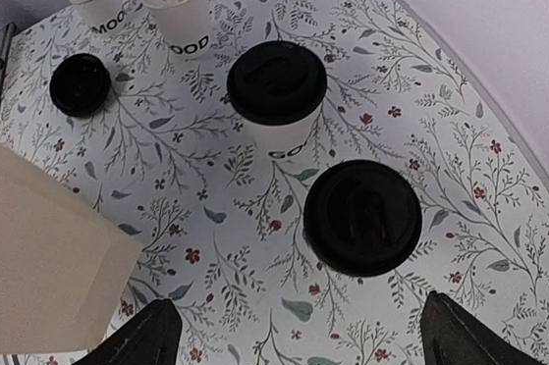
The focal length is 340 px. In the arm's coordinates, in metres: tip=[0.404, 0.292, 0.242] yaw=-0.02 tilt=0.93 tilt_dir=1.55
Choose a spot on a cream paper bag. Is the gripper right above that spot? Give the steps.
Cream paper bag: pixel (55, 264)
Going straight down, the gripper lands at: (296, 313)
Offset right in the image: about -0.155 m
Offset up in the image: about 0.017 m
Image right, in the arm's axes = (cos(yaw), sin(yaw)) = (cos(-0.02), sin(-0.02)) = (1.000, -0.020)
Image up, in the arm's axes = (-sin(yaw), cos(yaw)) = (0.020, 1.000)
Move = offset right * image right + offset up * image up = -0.155 * (1.000, -0.020) + 0.017 * (0.020, 1.000) = (-0.155, 0.020) m
Target = tip + move = (0.404, 0.292) + (-0.155, 0.020) = (0.249, 0.312) m
Length of the move = sqrt((-0.155)^2 + 0.020^2) = 0.156 m
Lined up (within 0.02 m)? 0.156 >= 0.02, so no
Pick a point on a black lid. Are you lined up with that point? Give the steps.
Black lid: pixel (361, 212)
Going straight down, the gripper lands at: (296, 313)
Offset right in the image: about 0.046 m
Offset up in the image: about 0.068 m
Image right, in the arm's axes = (cos(yaw), sin(yaw)) = (cos(-0.02), sin(-0.02)) = (1.000, -0.020)
Image up, in the arm's axes = (-sin(yaw), cos(yaw)) = (0.020, 1.000)
Move = offset right * image right + offset up * image up = 0.046 * (1.000, -0.020) + 0.068 * (0.020, 1.000) = (0.047, 0.067) m
Target = tip + move = (0.404, 0.292) + (0.047, 0.067) = (0.451, 0.359) m
Length of the move = sqrt(0.047^2 + 0.067^2) = 0.082 m
Lined up (within 0.02 m)? 0.082 >= 0.02, so no
